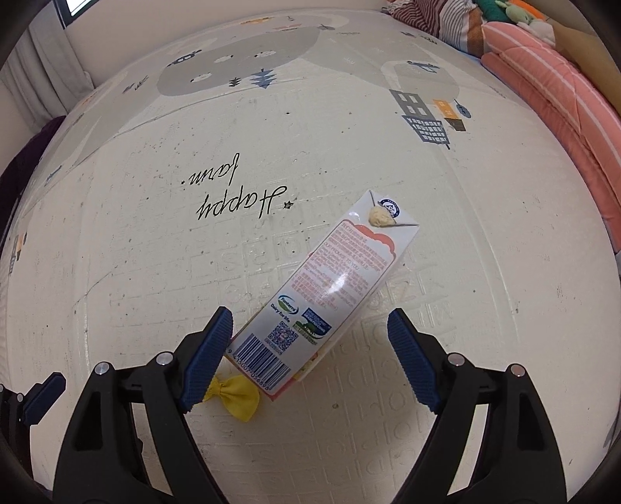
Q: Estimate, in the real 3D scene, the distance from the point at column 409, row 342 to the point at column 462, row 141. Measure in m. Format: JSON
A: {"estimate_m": 0.241}
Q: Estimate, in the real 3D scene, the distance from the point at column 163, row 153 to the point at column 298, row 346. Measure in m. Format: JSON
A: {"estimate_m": 0.250}
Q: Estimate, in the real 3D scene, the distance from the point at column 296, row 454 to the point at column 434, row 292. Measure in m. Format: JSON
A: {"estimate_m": 0.151}
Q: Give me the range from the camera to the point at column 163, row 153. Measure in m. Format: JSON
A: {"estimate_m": 0.218}
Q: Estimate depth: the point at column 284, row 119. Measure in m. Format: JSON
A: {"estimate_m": 0.222}
